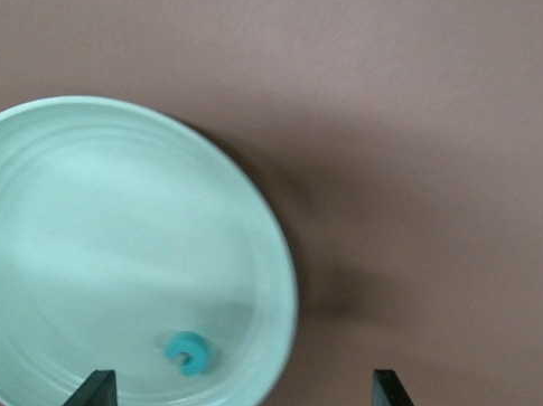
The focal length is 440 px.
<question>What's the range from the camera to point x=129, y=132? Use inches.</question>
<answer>8.1 in</answer>
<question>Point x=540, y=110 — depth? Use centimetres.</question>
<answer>20.0 cm</answer>
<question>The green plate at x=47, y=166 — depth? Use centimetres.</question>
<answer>22.1 cm</answer>
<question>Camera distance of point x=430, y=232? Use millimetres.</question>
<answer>220 mm</answer>
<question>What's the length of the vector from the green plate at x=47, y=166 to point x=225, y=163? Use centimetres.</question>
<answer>9.7 cm</answer>
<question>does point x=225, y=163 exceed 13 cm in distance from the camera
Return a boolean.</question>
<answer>true</answer>
